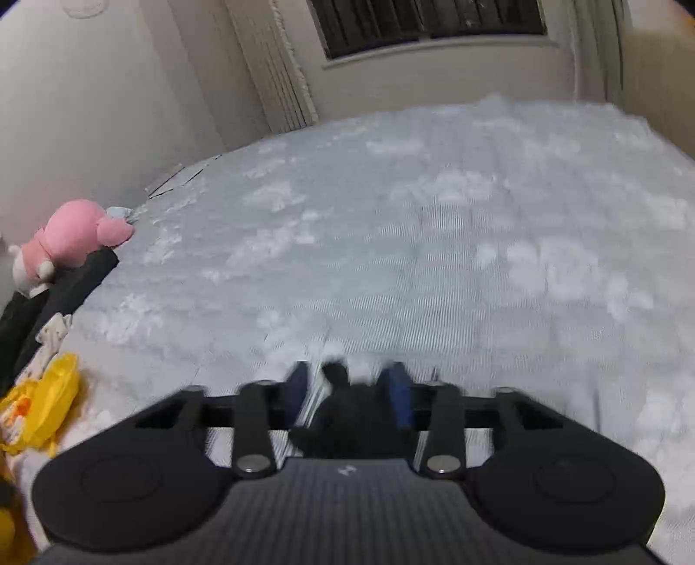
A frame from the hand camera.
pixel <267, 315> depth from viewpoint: 36.7 cm
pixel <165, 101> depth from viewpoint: 121.8 cm
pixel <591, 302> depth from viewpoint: 24.5 cm
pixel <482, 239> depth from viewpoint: 35.9 cm
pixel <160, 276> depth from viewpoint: 54.4 cm
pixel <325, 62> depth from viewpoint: 164.5 cm
